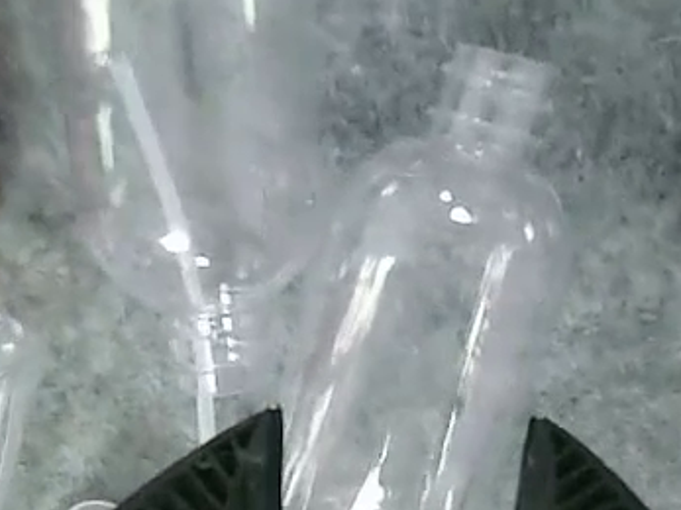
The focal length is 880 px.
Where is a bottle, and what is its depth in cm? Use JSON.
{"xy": [426, 293], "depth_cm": 17.0}
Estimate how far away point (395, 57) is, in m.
0.16
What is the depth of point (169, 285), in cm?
18.0
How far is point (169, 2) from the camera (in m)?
0.17
